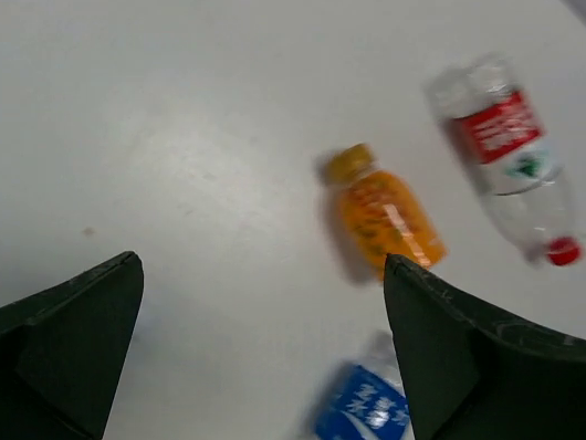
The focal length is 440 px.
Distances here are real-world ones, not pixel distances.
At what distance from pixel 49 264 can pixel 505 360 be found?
0.329 metres

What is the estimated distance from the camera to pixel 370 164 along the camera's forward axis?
1.216 feet

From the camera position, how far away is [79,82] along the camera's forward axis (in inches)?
12.79

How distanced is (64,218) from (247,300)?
159mm

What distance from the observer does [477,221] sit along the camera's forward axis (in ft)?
1.508

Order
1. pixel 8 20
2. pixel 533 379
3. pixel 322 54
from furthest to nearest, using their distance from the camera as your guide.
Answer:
pixel 322 54 → pixel 8 20 → pixel 533 379

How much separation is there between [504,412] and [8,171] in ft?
1.135

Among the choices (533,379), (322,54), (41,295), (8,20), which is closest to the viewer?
(533,379)

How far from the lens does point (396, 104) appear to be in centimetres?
42.5

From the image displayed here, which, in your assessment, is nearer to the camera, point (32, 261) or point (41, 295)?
point (41, 295)

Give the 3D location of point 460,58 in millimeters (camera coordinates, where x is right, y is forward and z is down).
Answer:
(174, 453, -169)

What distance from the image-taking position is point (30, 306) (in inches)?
3.66

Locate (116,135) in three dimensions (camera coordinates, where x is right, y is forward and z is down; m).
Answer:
(-0.139, 0.334, -0.067)

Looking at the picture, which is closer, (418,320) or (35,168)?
(418,320)

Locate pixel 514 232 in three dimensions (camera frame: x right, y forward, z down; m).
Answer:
(0.241, 0.478, 0.014)

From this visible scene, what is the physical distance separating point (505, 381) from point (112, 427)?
1.131 feet

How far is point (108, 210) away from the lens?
1.091ft

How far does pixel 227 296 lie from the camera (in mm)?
366

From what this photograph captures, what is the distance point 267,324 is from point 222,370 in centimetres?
5.3

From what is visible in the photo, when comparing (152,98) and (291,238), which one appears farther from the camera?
(291,238)

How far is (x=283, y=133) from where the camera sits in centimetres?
38.4

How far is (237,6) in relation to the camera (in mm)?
369

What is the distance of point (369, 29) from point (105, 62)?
243 mm
